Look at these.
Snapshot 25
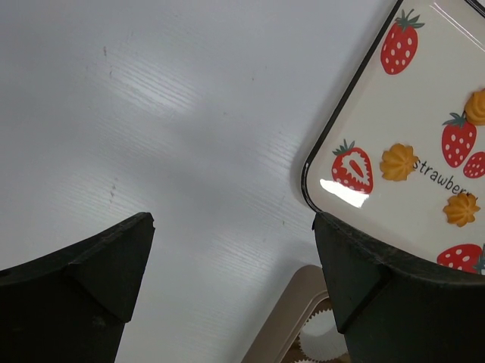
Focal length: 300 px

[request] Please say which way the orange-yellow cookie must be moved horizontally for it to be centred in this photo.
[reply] left
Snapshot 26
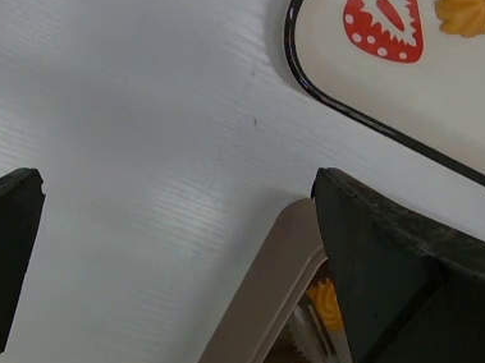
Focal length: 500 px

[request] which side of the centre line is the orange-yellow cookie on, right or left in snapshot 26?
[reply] right
